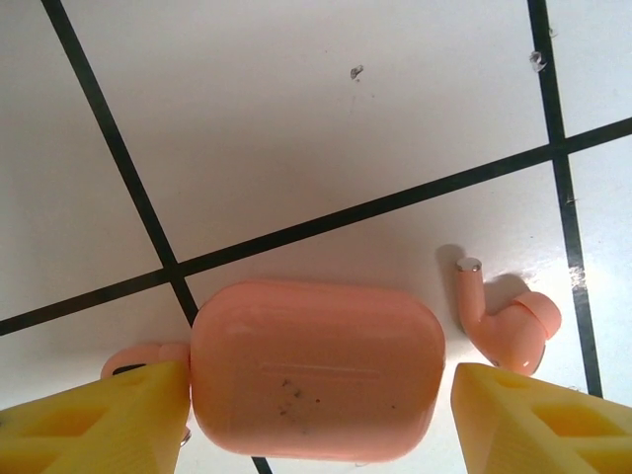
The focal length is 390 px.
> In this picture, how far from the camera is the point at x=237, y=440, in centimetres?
9 centimetres
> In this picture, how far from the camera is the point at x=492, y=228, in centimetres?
10 centimetres
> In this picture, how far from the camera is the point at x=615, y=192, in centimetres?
10 centimetres
